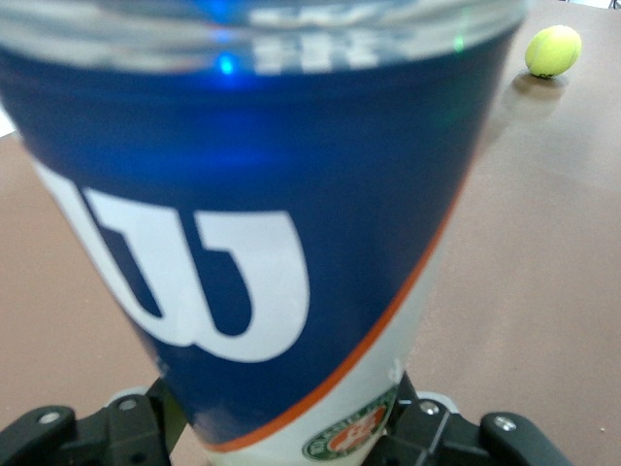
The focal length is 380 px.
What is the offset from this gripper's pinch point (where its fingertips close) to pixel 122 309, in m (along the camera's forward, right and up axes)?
(0.084, -0.116, 0.014)

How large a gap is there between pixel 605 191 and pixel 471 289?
20.8 cm

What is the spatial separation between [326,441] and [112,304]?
0.21 metres

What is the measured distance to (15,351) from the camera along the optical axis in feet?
0.74

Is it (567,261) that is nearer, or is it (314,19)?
(314,19)

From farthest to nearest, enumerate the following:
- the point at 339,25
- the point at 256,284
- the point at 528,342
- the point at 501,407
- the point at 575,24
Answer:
the point at 575,24
the point at 528,342
the point at 501,407
the point at 339,25
the point at 256,284

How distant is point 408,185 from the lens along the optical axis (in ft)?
0.24

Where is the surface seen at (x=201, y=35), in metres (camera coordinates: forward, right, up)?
(0.068, -0.020, 0.037)

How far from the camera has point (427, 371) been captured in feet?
0.73

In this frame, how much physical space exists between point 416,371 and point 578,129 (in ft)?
1.32

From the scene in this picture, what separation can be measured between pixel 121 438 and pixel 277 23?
108 mm

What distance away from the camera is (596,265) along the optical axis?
11.38 inches

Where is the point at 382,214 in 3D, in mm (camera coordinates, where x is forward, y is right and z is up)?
(67, 12, 4)

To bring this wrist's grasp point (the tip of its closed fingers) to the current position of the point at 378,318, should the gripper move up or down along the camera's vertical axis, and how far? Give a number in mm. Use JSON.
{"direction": "up", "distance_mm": 45}

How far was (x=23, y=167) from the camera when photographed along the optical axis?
14.14 inches

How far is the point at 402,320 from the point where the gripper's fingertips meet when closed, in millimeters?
94

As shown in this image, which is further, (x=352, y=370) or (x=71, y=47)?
(x=352, y=370)

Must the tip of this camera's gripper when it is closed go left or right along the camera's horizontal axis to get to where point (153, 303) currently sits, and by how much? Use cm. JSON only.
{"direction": "left", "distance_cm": 1.8}

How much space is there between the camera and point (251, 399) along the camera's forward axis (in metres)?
0.08

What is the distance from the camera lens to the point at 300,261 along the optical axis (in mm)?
60

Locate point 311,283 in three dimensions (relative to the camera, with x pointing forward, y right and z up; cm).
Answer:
(6.2, 0.0, -0.8)

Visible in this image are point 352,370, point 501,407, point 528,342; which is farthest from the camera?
point 528,342

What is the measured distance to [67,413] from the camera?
0.361ft

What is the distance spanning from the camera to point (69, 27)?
0.07 metres

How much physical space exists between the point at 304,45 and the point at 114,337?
8.76 inches

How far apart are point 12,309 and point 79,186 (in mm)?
250

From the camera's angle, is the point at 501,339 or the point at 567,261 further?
the point at 567,261
